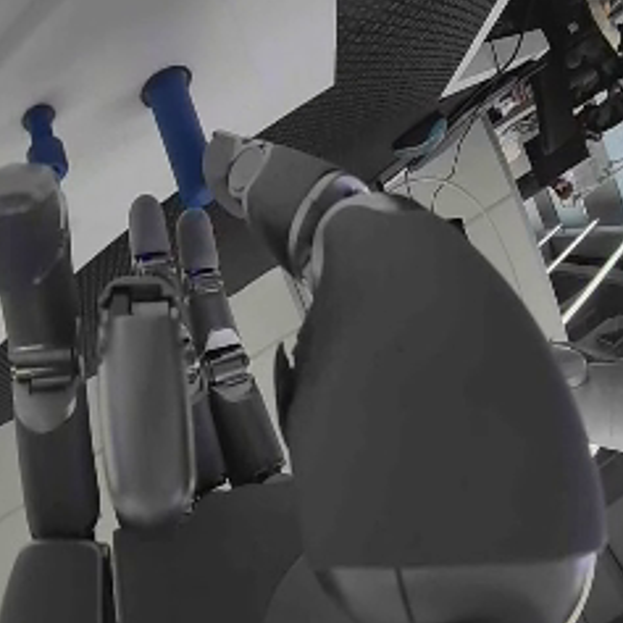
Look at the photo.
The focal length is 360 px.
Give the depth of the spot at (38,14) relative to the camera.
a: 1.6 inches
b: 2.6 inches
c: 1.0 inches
b
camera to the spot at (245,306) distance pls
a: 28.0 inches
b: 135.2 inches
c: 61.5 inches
c
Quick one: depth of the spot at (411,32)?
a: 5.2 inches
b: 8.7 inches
b
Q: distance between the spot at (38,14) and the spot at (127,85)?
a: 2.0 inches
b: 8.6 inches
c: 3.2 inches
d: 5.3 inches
a
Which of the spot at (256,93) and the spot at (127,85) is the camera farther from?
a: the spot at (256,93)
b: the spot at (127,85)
a
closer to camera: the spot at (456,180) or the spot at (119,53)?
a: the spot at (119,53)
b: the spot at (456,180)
a
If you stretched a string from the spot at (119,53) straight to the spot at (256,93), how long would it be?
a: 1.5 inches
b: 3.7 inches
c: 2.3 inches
b
